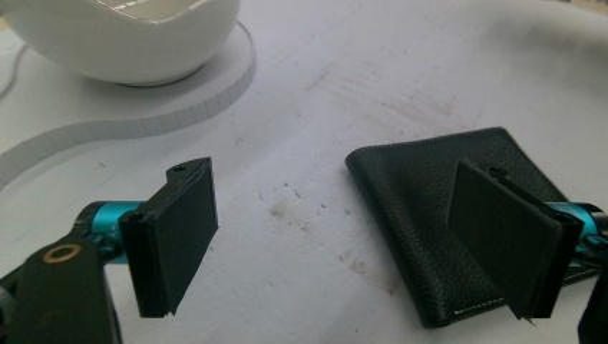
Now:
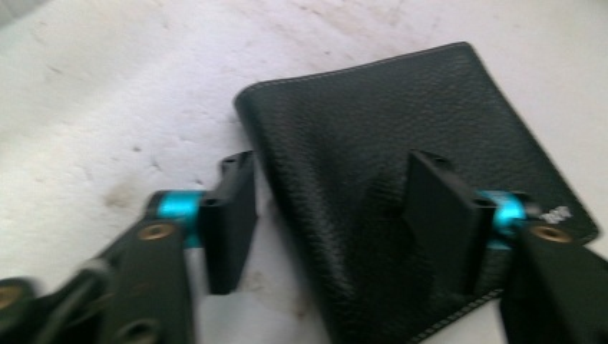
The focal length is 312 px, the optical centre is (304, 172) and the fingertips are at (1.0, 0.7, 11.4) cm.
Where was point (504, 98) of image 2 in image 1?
[533, 164]
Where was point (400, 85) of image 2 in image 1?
[455, 151]
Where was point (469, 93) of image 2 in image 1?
[506, 160]
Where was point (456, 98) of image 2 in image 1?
[496, 162]
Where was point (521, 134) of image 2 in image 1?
[548, 188]
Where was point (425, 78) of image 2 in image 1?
[472, 148]
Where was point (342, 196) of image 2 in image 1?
[418, 213]
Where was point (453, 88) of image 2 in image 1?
[493, 155]
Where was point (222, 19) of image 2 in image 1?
[332, 111]
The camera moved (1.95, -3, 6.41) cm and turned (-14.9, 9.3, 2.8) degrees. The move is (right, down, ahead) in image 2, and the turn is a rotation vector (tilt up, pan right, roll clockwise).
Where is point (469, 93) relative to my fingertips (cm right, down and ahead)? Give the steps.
In image 1: (506, 160)
Lens distortion: small
Without the rotation = (506, 160) rotated by (14.9, -9.3, -2.8) degrees = (445, 72)
Disparity in x = 445 - 469 = -24 px
Pixels from centre = 445 - 304 = 141 px
Depth = (focal length * move right - pixels from centre * move ahead) / disparity = (312 * 1.95 - 141 * 6.41) / (-24) = (608.4 - 903.81) / (-24) = -295.41 / (-24) = 12.3 cm
Right of the camera = (x - centre x) * depth / focal length = (469 - 304) * 12.3 / 312 = 6.5 cm
Down from the camera = (y - centre y) * depth / focal length = (93 - 172) * 12.3 / 312 = -3.1 cm
Offset = (right, down, depth) - fingertips = (6.5, -3.1, 12.3) - (1.0, 0.7, 11.4) = (5.5, -3.8, 0.9) cm
Would the fingertips close on that exact spot? no
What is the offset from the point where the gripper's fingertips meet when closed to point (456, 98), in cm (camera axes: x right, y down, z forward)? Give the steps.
In image 1: (496, 162)
Lens distortion: small
Without the rotation = (496, 162) rotated by (14.9, -9.3, -2.8) degrees = (436, 74)
Disparity in y = 74 - 98 = -24 px
Pixels from centre = 74 - 172 = -98 px
Depth = (focal length * move down - pixels from centre * move ahead) / disparity = (312 * (-3) - (-98) * 6.41) / (-24) = (-936 - (-628.18)) / (-24) = -307.82 / (-24) = 12.8 cm
Right of the camera = (x - centre x) * depth / focal length = (456 - 304) * 12.8 / 312 = 6.2 cm
Down from the camera = (y - centre y) * depth / focal length = (98 - 172) * 12.8 / 312 = -3.0 cm
Offset = (right, down, depth) - fingertips = (6.2, -3.0, 12.8) - (1.0, 0.7, 11.4) = (5.2, -3.7, 1.4) cm
Would the fingertips close on that exact spot? no
